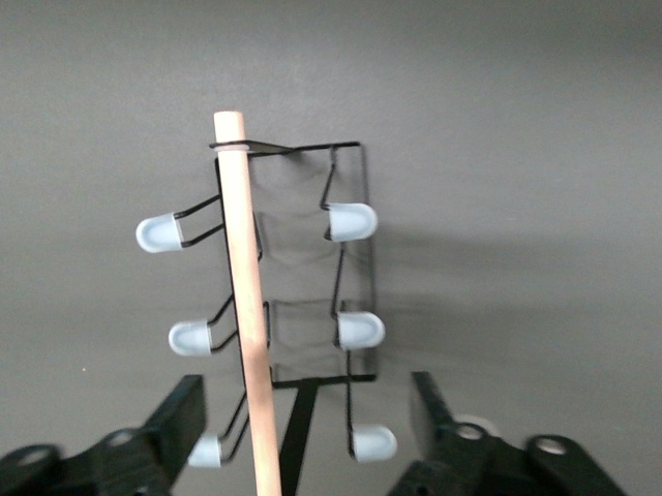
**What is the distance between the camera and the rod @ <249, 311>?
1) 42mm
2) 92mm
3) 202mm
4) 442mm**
3

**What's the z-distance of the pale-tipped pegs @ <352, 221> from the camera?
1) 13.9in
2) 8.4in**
2

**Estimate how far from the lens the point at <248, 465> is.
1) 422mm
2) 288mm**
1

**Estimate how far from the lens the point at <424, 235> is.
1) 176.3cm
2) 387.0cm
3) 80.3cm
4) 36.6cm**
4

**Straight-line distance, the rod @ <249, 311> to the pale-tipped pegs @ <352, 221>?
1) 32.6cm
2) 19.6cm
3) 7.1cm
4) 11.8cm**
3

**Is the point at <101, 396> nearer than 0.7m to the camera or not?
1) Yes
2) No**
1

